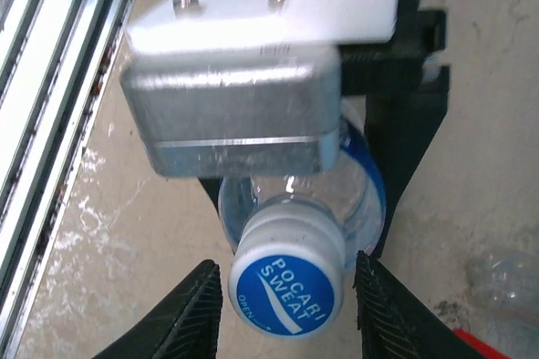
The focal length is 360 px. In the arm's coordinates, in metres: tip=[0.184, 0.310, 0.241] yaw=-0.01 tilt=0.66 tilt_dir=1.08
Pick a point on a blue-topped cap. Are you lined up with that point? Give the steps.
Blue-topped cap: pixel (287, 282)
Spot straight below the gripper: (288, 276)
Gap right in the picture ≈ -0.003 m
Gap up in the picture ≈ 0.001 m
Picture right, in the arm's axes = (cos(yaw), sin(yaw)) = (cos(-0.01), sin(-0.01)) = (1.000, -0.010)
Picture up, in the arm's axes = (-sin(yaw), cos(yaw)) = (0.010, 1.000)
Move = gap right * picture right + gap up * picture up = -0.003 * (1.000, -0.010) + 0.001 * (0.010, 1.000) = (-0.003, 0.001) m
Target = tip + move = (0.184, 0.310) + (-0.003, 0.001) = (0.181, 0.311) m
Distance to move = sqrt((-0.003)^2 + 0.001^2) = 0.003 m
Lined up (within 0.02 m)? 0.003 < 0.02, so yes
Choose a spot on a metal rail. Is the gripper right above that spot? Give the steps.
Metal rail: pixel (46, 75)
Spot straight below the gripper: (288, 276)
Gap right in the picture ≈ -0.127 m
Gap up in the picture ≈ 0.119 m
Picture right, in the arm's axes = (cos(yaw), sin(yaw)) = (cos(-0.01), sin(-0.01)) = (1.000, -0.010)
Picture up, in the arm's axes = (-sin(yaw), cos(yaw)) = (0.010, 1.000)
Move = gap right * picture right + gap up * picture up = -0.127 * (1.000, -0.010) + 0.119 * (0.010, 1.000) = (-0.126, 0.120) m
Target = tip + move = (0.184, 0.310) + (-0.126, 0.120) = (0.058, 0.430) m
Distance to move = sqrt((-0.126)^2 + 0.120^2) = 0.174 m
Lined up (within 0.02 m)? 0.174 >= 0.02, so no
